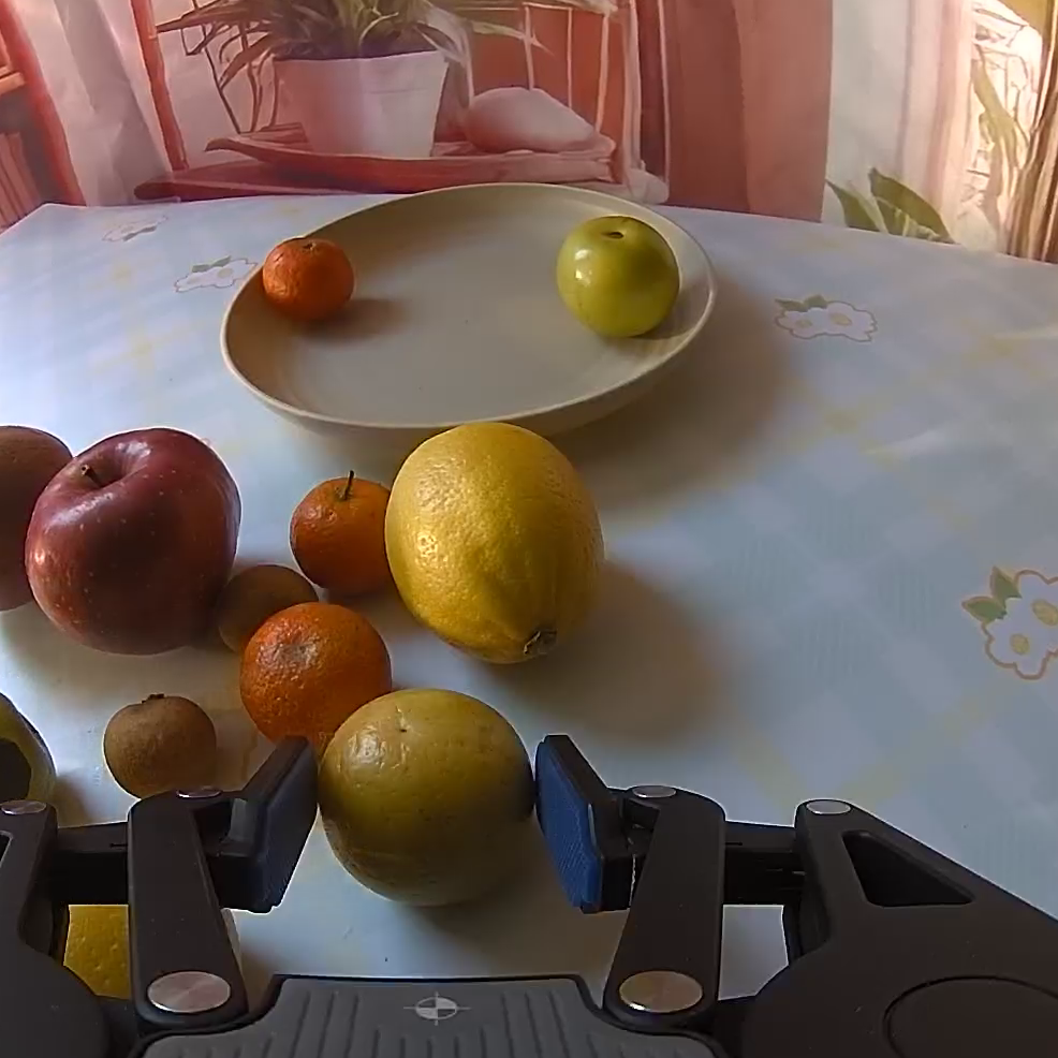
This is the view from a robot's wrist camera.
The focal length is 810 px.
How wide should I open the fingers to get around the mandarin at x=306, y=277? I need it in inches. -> About 1.6 inches.
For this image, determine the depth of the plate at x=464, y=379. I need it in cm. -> About 29.3 centimetres.
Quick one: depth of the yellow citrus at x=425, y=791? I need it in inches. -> About 5.0 inches.
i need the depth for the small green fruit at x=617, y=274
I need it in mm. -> About 270 millimetres.
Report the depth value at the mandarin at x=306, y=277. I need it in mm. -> About 318 millimetres.
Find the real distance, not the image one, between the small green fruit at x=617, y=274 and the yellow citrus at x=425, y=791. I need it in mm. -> About 214 millimetres.
